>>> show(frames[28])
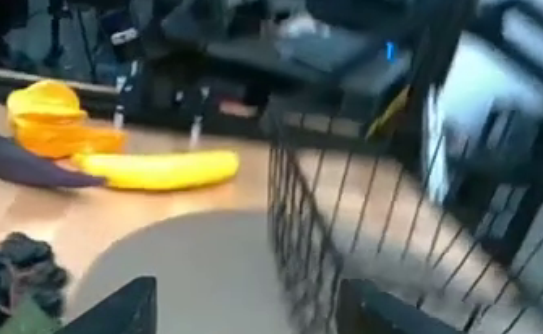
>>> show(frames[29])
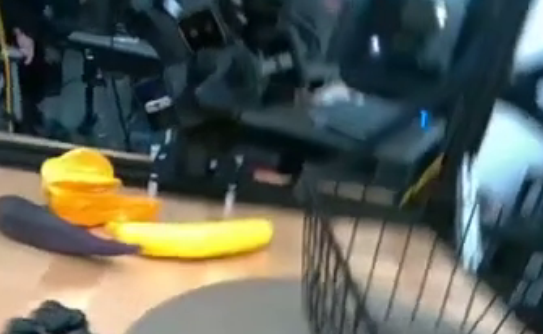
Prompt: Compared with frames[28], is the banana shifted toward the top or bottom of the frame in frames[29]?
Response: bottom

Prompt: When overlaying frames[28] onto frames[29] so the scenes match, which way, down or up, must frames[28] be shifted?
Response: down

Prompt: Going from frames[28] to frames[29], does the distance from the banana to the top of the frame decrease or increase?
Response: increase

